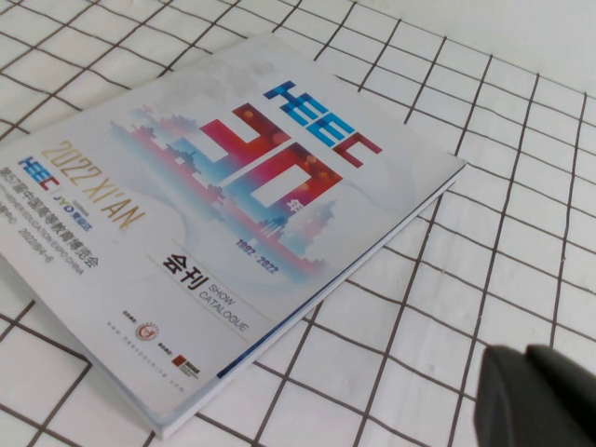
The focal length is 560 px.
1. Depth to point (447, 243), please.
39.5 cm
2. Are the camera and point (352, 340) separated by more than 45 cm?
No
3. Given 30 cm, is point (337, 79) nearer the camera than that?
No
